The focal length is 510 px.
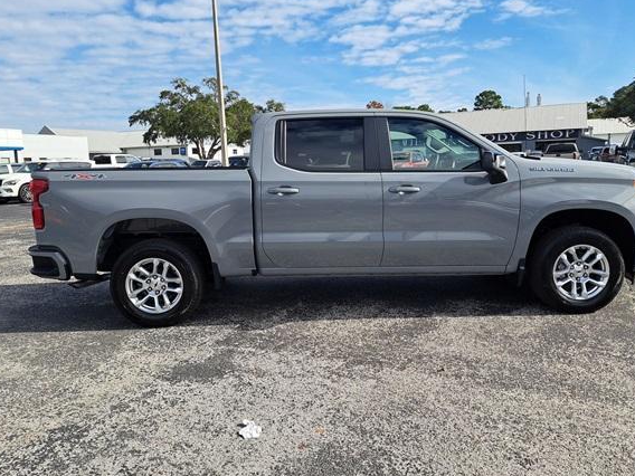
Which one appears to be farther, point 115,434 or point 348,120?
point 348,120

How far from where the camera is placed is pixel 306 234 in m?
4.72

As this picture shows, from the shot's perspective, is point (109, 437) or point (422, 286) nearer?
point (109, 437)

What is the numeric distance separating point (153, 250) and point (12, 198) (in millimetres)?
20862

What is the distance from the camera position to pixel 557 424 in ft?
9.80

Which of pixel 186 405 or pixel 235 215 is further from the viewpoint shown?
pixel 235 215

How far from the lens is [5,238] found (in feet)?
36.8

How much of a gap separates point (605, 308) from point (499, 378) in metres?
2.12

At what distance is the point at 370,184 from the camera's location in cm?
467

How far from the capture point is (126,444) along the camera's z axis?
295 cm

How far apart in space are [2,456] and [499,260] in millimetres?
4067

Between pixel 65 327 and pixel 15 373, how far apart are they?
1038 mm

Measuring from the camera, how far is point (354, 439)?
2.91m

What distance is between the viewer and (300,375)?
3.73 meters

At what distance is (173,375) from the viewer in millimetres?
3819

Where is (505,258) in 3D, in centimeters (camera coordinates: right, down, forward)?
(177, 19, 479)

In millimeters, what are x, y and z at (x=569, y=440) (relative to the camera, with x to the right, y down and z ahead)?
(1398, 1124, 2825)

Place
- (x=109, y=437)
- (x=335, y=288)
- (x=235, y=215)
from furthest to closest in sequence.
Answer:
(x=335, y=288)
(x=235, y=215)
(x=109, y=437)

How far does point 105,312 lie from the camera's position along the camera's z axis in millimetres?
5439

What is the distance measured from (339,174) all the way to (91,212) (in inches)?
89.0

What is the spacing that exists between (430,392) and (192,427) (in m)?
1.54

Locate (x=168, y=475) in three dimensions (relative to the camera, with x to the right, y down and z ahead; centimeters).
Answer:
(-76, 122, 266)

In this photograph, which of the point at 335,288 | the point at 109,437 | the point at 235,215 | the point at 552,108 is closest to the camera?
the point at 109,437
